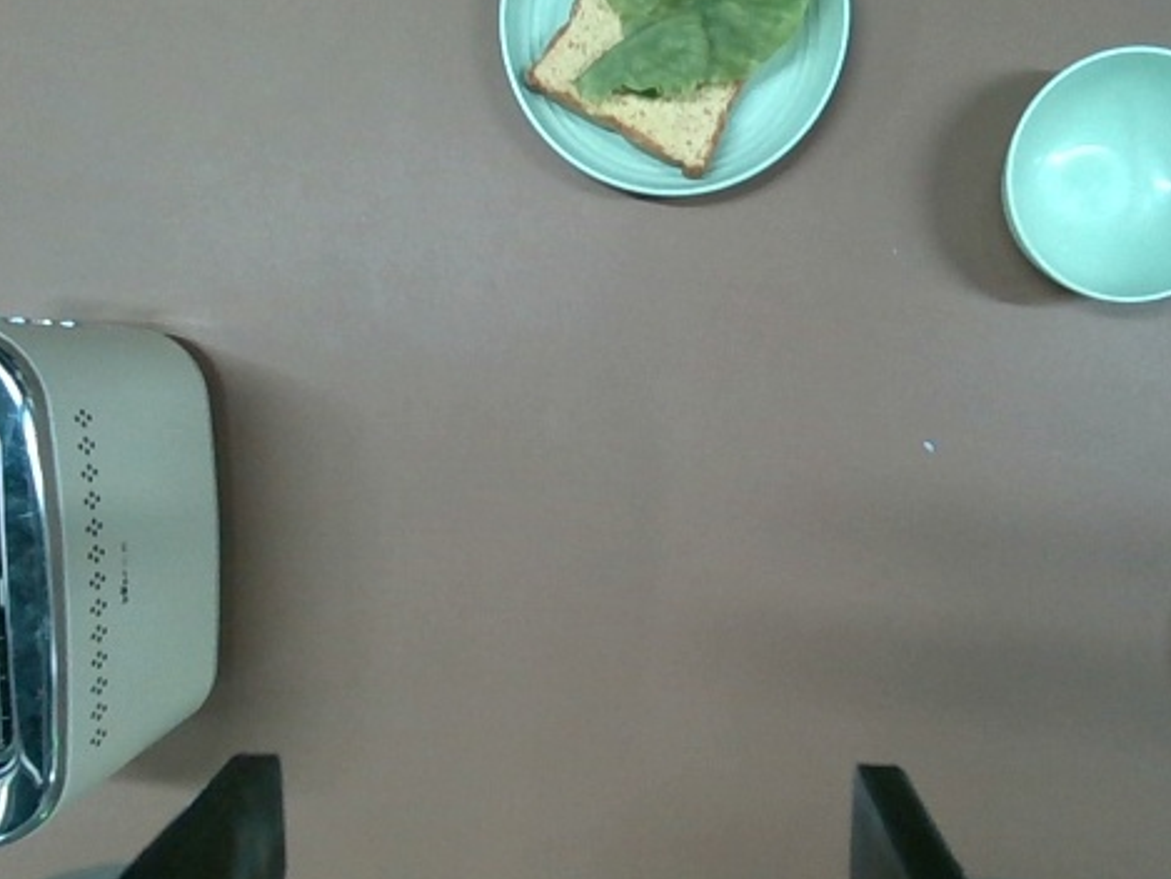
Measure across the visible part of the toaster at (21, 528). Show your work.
Real size ≈ 24.6 cm
Edge pixels: (21, 318), (21, 835)
Size in the image = 835 - 318 = 517 px
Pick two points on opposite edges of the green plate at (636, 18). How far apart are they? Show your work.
Real size ≈ 19.9 cm
Edge pixels: (500, 18), (847, 18)
Size in the image = 847 - 500 = 347 px
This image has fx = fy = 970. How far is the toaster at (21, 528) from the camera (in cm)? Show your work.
Depth = focal length · real size / size in the image = 970 · 24.6 / 517 = 46.2 cm
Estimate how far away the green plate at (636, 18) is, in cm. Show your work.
Depth = focal length · real size / size in the image = 970 · 19.9 / 347 = 55.6 cm
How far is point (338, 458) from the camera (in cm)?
60.1
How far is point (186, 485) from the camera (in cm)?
55.6
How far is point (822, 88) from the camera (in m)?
0.557
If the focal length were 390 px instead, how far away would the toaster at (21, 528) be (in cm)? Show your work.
Depth = focal length · real size / size in the image = 390 · 24.6 / 517 = 18.6 cm
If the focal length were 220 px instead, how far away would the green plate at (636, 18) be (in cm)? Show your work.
Depth = focal length · real size / size in the image = 220 · 19.9 / 347 = 12.6 cm
